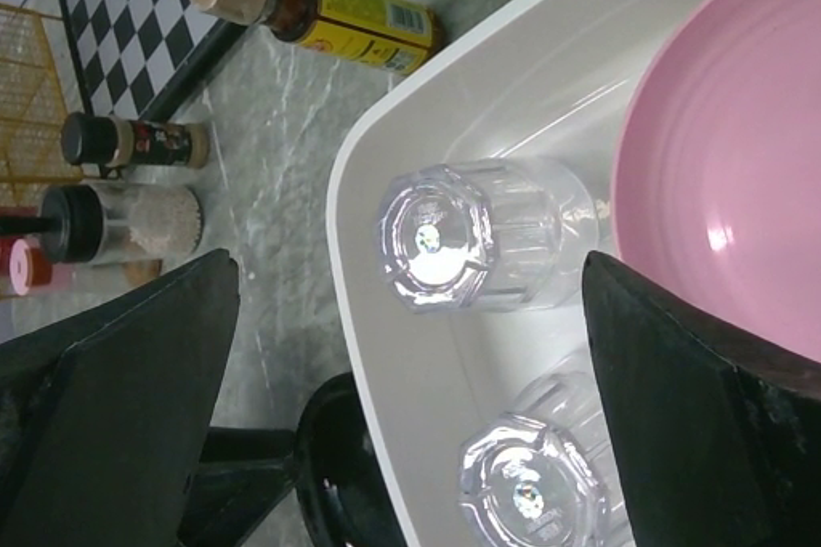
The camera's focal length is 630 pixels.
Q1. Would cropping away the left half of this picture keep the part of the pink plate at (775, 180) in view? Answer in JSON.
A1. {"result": "yes"}

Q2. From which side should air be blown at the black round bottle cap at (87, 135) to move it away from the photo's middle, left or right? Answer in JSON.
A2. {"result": "right"}

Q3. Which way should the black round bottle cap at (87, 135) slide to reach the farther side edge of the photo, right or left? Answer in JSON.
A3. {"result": "right"}

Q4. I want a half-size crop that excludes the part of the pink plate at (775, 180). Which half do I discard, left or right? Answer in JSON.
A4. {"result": "right"}

